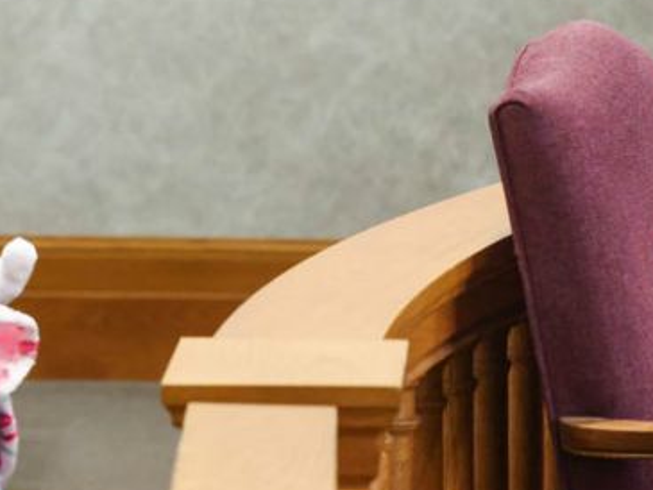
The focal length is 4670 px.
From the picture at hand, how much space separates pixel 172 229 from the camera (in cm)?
991

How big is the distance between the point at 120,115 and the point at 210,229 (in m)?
0.31

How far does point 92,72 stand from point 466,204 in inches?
209

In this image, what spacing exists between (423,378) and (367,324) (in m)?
0.45

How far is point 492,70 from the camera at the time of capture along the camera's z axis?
9.90 meters

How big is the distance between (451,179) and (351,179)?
0.22 m

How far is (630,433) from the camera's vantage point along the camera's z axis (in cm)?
388

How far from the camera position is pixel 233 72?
9.85 m

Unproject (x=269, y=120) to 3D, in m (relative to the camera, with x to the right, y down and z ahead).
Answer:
(-0.12, -0.26, 9.87)

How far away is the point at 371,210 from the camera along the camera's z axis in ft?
32.6

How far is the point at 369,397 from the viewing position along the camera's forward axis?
3317mm

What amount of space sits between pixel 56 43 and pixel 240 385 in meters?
6.52

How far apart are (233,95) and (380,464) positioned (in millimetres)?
6402

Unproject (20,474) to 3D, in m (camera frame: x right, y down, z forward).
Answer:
(-0.55, 0.42, 8.47)

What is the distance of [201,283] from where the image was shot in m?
9.85

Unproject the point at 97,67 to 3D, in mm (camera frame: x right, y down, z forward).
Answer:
(-482, -375, 9840)

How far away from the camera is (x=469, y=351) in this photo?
14.3 ft

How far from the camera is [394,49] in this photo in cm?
986
